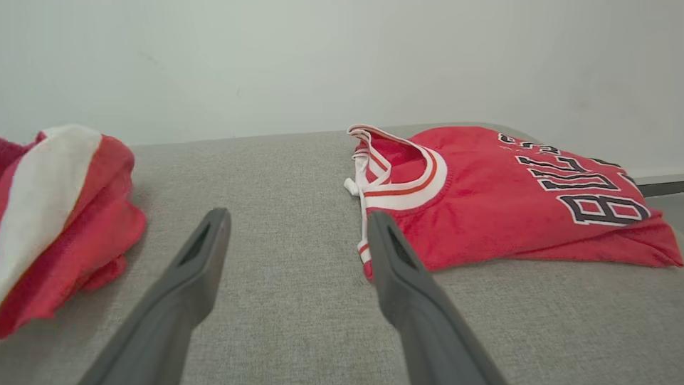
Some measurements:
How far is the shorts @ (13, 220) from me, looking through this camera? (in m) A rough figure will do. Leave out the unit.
0.17
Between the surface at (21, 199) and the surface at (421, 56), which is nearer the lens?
surface at (21, 199)
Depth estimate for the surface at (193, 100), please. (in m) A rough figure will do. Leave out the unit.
0.66
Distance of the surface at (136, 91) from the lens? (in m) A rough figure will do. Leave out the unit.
0.63
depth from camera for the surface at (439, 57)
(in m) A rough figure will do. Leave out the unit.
0.69
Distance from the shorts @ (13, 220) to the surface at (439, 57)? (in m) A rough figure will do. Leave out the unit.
0.70
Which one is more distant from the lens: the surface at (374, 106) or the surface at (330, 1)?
surface at (374, 106)
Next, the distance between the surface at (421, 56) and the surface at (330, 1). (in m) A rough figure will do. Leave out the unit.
0.21
